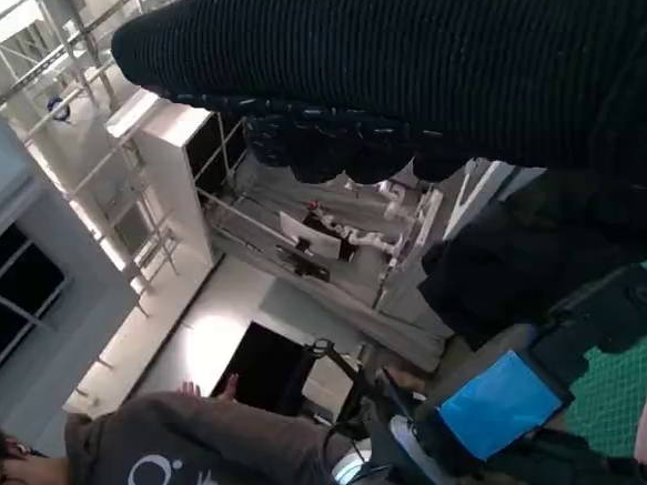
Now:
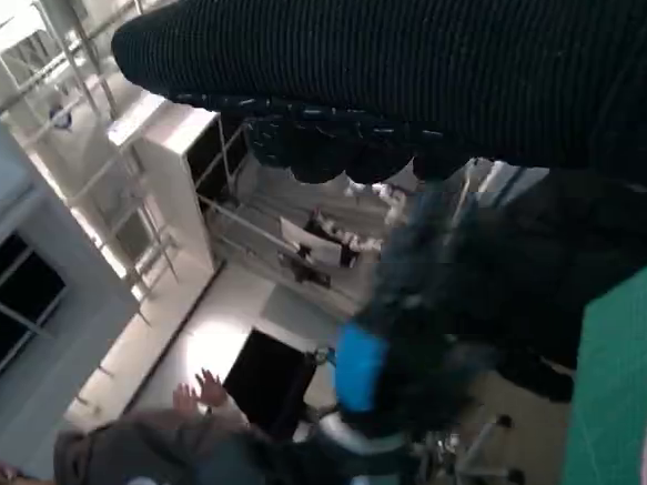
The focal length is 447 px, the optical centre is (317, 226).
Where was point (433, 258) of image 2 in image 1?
moved
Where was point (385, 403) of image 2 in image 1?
moved
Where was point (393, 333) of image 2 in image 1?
moved
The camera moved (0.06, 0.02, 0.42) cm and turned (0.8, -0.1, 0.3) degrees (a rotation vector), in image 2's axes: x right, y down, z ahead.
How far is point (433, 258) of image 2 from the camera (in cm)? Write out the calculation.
Same point in image 1: it moved, so can't triangulate
Estimated depth ≈ 22.2 cm
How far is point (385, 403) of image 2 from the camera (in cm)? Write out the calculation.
Same point in image 1: it moved, so can't triangulate
Estimated depth ≈ 24.0 cm
